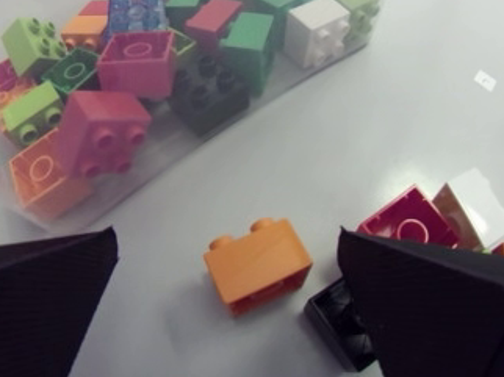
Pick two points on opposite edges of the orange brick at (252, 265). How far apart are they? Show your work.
True span ≈ 3.2 cm
Opposite edges: (212, 284), (301, 244)
Apparent span = sqrt((301 - 212)^2 + (284 - 244)^2) = 98 px
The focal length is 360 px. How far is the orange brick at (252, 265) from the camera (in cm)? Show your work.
Depth = focal length * true span / apparent span = 360 * 3.2 / 98 = 11.8 cm
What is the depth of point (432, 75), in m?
0.195
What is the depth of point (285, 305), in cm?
12.8
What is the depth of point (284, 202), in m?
0.156
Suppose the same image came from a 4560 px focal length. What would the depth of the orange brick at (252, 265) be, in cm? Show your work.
Depth = focal length * true span / apparent span = 4560 * 3.2 / 98 = 148.9 cm
